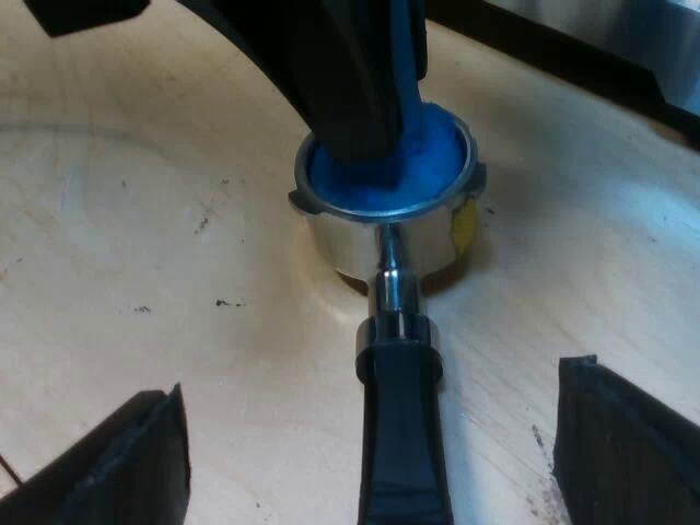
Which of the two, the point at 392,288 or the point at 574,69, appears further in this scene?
the point at 574,69

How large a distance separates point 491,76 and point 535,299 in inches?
4.64

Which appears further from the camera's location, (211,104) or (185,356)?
(211,104)

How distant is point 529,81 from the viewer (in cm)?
29.3

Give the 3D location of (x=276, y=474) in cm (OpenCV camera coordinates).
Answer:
(-2.4, 5.8, 19.6)

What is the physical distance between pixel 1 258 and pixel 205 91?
0.364 ft

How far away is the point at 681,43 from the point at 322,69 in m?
0.149

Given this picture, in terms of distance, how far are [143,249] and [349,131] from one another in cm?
10.5

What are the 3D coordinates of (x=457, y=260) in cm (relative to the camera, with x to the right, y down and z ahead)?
(3.5, -0.5, 23.8)

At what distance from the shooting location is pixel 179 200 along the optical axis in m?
0.262

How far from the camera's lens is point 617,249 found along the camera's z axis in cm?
23.8

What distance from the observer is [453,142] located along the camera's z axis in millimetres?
209

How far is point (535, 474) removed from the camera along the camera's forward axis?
0.632 feet

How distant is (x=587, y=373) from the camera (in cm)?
10.0

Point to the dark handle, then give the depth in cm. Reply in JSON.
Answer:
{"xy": [401, 438], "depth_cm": 17.6}

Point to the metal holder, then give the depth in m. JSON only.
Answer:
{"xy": [373, 247], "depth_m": 0.204}

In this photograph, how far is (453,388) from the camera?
209mm

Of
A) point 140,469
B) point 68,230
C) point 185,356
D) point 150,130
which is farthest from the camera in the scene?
point 150,130

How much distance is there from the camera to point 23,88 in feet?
1.007

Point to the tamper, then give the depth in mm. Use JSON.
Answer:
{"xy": [432, 164], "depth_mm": 202}
